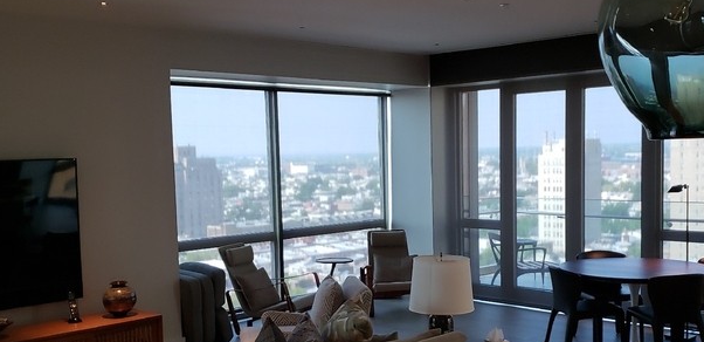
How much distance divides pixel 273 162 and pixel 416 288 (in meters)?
4.38

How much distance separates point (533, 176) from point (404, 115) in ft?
6.16

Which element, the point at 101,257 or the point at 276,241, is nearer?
the point at 101,257

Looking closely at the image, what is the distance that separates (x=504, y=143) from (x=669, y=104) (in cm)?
739

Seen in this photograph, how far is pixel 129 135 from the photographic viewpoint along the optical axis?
642 cm

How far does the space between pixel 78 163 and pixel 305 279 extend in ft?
10.5

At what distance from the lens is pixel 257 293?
23.2 ft

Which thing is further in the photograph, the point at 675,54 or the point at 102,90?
the point at 102,90

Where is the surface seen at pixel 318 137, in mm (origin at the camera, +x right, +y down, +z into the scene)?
(-382, -382, 8717)

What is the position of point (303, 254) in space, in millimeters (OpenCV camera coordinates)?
(-553, 958, 8565)

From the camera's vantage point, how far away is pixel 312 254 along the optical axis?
341 inches

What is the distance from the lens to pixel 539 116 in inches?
320

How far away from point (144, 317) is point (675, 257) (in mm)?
4952

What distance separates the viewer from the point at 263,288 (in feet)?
23.5

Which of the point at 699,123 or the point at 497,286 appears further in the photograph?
the point at 497,286

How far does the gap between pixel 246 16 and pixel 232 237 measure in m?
2.64

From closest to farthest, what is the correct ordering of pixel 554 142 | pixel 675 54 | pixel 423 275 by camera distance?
pixel 675 54 → pixel 423 275 → pixel 554 142

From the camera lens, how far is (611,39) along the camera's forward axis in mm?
1193

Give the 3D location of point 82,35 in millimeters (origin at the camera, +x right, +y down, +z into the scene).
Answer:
(-2149, -1075, 6150)

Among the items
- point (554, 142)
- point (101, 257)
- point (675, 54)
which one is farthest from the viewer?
point (554, 142)

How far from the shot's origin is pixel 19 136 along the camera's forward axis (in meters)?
5.81

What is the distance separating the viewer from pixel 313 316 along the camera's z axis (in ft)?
17.8

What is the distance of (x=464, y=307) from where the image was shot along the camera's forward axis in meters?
4.08
